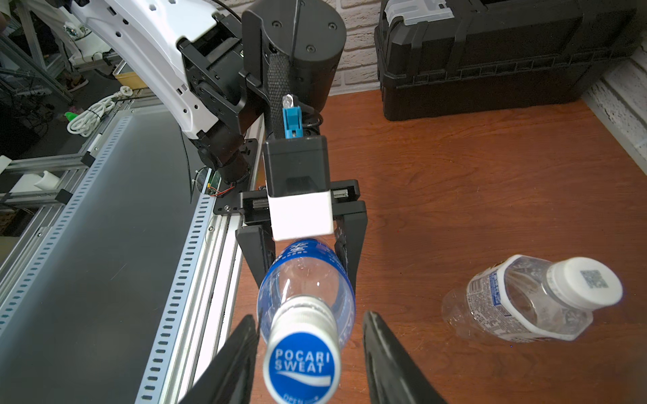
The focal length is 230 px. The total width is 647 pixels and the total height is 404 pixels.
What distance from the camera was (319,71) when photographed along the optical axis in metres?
0.153

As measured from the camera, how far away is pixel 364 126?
0.539 metres

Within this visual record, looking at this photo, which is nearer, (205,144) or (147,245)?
(205,144)

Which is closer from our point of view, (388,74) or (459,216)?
(459,216)

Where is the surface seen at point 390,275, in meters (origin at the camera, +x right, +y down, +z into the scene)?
(0.129, 0.119, 0.373)

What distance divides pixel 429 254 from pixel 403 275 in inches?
2.28

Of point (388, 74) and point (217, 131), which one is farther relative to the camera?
point (388, 74)

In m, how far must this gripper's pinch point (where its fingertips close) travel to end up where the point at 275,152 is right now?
0.079

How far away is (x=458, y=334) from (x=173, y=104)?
1.713 feet

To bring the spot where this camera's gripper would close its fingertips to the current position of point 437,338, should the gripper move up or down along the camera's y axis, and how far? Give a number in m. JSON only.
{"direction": "down", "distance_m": 0.136}

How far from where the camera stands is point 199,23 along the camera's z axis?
22.0 cm

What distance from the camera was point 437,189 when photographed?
1.419 feet

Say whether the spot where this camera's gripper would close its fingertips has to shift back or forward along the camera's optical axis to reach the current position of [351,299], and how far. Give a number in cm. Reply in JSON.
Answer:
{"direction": "forward", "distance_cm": 1.7}

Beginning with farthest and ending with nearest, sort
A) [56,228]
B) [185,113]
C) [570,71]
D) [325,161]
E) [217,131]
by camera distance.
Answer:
1. [56,228]
2. [570,71]
3. [217,131]
4. [185,113]
5. [325,161]

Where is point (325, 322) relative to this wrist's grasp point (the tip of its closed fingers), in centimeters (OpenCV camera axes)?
(0.4, -0.9, -1.3)

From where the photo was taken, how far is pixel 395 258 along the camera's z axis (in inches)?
15.12

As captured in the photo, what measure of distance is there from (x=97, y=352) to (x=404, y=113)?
0.731m

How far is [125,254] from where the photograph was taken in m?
0.481

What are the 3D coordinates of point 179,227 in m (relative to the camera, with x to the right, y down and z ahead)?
(-0.286, 0.058, 0.489)

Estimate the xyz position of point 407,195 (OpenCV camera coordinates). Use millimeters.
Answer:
(184, -5, 437)

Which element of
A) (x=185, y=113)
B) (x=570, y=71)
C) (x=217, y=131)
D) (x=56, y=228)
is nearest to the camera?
(x=185, y=113)

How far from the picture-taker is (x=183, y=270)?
1.445 feet

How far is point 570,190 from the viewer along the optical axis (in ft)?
1.283

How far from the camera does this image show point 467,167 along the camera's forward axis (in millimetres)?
444

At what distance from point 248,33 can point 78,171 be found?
0.768 m

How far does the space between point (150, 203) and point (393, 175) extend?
55.3cm

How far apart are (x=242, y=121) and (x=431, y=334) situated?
363 millimetres
